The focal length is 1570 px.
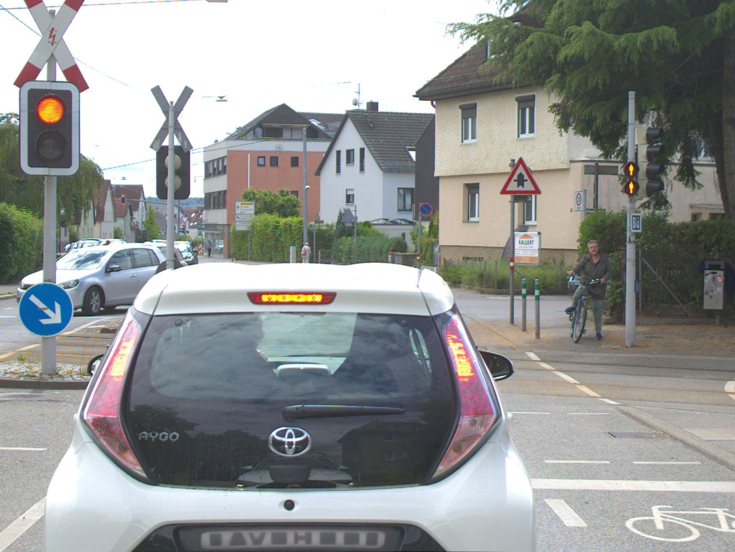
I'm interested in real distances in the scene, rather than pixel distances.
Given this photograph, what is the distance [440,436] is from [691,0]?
74.2ft

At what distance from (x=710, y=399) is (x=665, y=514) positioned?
9198mm

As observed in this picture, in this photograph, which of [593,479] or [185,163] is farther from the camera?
[185,163]

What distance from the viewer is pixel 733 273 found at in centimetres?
2753

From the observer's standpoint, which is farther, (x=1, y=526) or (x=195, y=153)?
(x=195, y=153)

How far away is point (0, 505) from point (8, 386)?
7408mm

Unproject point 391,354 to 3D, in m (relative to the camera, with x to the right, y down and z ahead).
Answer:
(0.08, 0.26, 5.14)

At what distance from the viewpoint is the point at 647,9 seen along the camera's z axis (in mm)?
25474

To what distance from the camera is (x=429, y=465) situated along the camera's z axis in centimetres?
499

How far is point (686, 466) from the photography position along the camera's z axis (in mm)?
11807

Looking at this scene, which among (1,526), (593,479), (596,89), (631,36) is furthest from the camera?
(596,89)

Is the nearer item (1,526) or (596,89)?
(1,526)

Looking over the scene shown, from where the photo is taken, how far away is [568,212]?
51.3 meters

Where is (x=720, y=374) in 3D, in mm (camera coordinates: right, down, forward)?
(4888, 1356, 21841)

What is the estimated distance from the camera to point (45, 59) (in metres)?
17.1

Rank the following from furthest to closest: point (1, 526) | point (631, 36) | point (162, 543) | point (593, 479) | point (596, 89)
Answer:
point (596, 89), point (631, 36), point (593, 479), point (1, 526), point (162, 543)

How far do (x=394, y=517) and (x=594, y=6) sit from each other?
71.0 feet

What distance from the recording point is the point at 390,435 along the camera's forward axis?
16.3 feet

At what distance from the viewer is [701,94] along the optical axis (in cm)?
2891

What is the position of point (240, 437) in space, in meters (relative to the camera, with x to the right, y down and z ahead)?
(-0.40, 0.50, 4.95)

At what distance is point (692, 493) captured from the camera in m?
10.4

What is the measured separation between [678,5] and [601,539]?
762 inches

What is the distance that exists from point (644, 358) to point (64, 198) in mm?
50829
